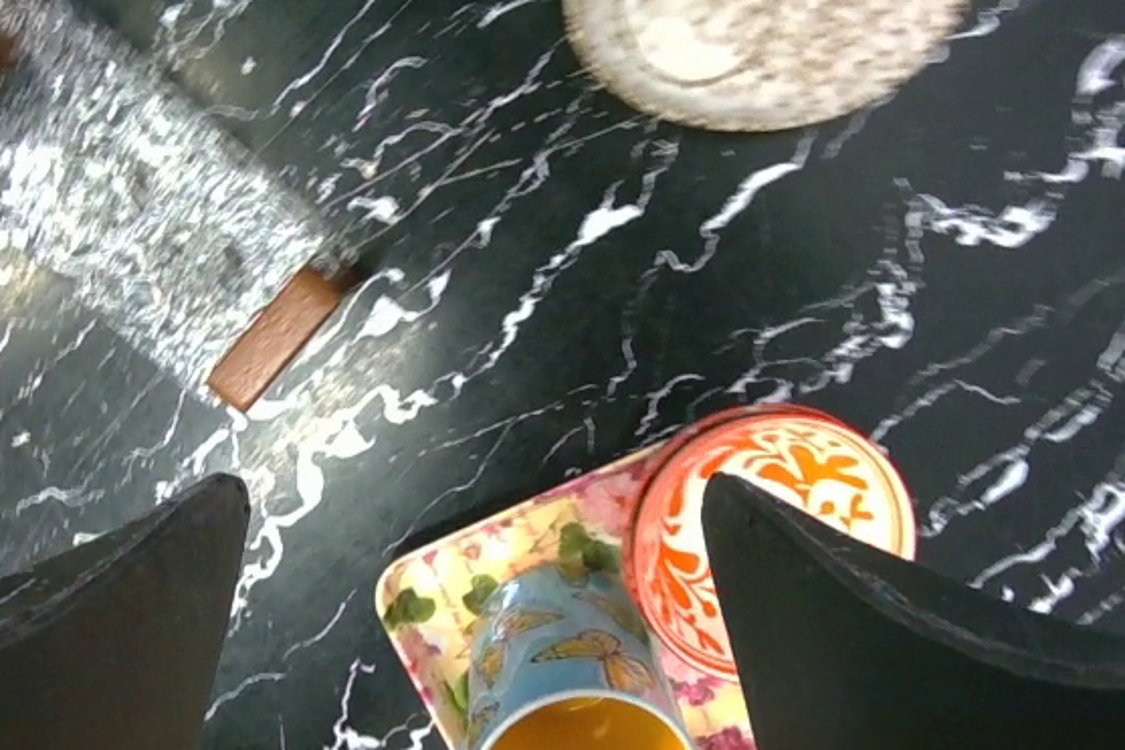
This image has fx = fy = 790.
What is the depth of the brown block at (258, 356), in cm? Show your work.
Physical span ≈ 5.8 cm
Endpoints: (222, 399), (325, 279)
Apparent span = √((325 − 222)² + (399 − 279)²) = 158 px
Distance from the camera = focal length × physical span ÷ apparent span = 790 × 5.8 ÷ 158 = 29.0 cm
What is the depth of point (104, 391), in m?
0.367
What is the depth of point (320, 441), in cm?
37.6
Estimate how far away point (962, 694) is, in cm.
7.0
